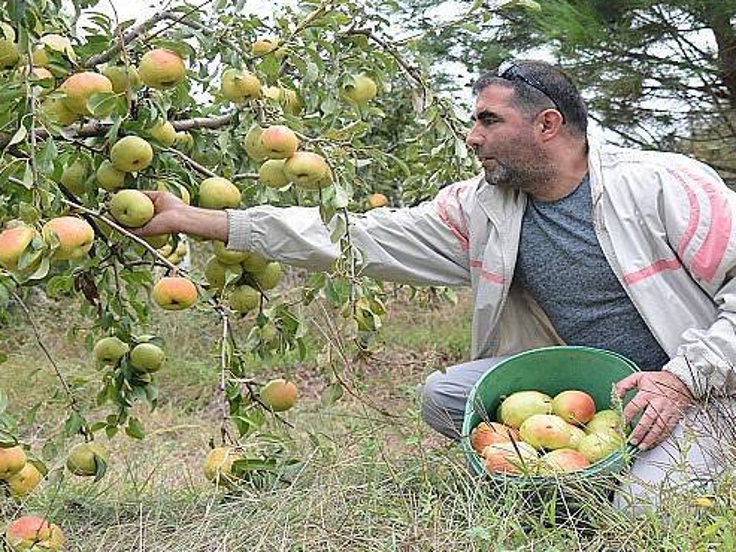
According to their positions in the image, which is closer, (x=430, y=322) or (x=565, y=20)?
(x=565, y=20)

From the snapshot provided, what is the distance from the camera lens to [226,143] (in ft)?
7.49

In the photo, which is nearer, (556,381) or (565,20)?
(556,381)

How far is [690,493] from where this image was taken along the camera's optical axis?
1.85 m

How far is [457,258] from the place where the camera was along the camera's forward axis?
268cm

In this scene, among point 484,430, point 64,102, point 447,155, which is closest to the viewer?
point 64,102

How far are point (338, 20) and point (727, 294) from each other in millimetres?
942

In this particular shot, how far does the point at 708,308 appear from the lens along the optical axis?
7.85 feet

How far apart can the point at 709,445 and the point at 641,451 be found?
0.14m

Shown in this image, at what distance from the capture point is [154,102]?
2.04m

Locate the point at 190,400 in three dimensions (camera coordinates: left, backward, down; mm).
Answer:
(708, -4614, 497)

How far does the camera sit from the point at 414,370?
5.16 metres

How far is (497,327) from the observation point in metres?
2.69

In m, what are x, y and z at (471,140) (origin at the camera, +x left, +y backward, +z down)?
(-0.23, -2.53, -0.30)

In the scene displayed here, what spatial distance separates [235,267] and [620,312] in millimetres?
838

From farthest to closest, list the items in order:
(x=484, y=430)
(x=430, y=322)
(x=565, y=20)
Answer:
(x=430, y=322) → (x=565, y=20) → (x=484, y=430)

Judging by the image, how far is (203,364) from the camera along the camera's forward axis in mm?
5083

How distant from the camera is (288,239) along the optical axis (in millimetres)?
2318

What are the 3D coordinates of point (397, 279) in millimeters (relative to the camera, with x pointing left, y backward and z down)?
(-68, -2632, 9)

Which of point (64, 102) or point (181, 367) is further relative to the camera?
point (181, 367)

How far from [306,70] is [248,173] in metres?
0.52

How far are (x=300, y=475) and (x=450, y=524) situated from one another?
1.50ft

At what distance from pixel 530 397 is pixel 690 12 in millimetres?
2899
